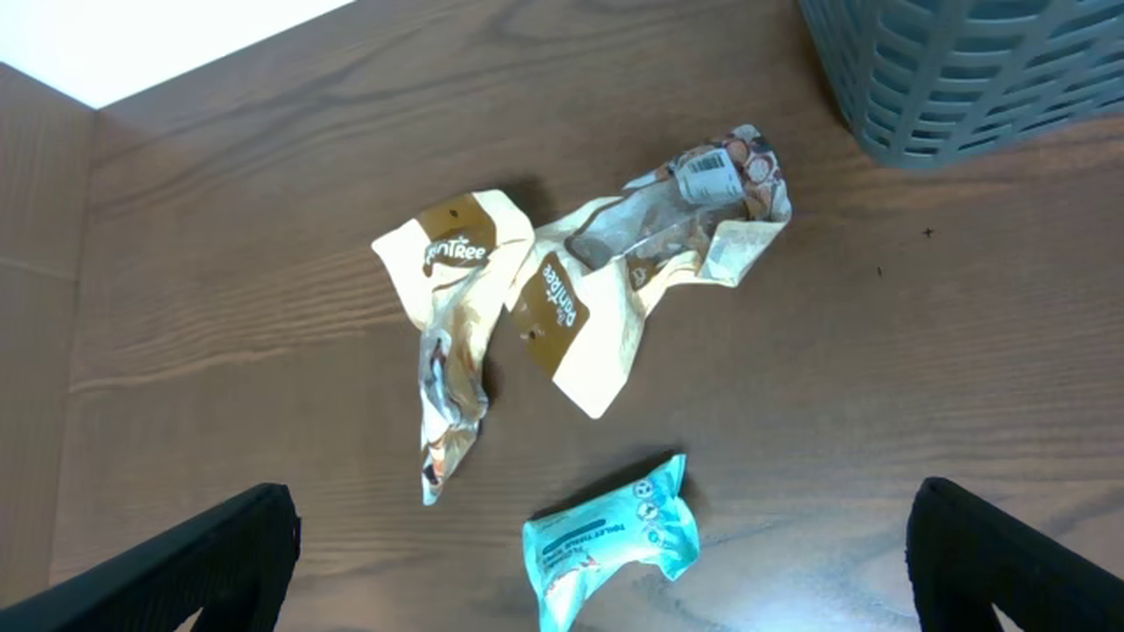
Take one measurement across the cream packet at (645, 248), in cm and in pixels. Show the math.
True size ≈ 22.1 cm
Endpoints: (534, 356), (762, 137)
Apparent size = √((762 − 534)² + (356 − 137)²) = 316 px
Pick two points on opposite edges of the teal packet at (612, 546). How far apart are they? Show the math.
True size ≈ 10.8 cm
Endpoints: (533, 582), (688, 512)
Apparent size = √((688 − 533)² + (582 − 512)²) = 170 px
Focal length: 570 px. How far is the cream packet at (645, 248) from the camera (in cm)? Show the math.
Depth = focal length × true size / apparent size = 570 × 22.1 / 316 = 39.9 cm
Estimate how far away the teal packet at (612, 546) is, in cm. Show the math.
Depth = focal length × true size / apparent size = 570 × 10.8 / 170 = 36.2 cm
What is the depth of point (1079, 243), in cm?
33.6
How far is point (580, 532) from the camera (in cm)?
34.8
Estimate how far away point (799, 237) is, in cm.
38.8
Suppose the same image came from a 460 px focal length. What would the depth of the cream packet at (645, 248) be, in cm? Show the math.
Depth = focal length × true size / apparent size = 460 × 22.1 / 316 = 32.2 cm
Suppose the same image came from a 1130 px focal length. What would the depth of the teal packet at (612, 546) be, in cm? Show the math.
Depth = focal length × true size / apparent size = 1130 × 10.8 / 170 = 71.8 cm
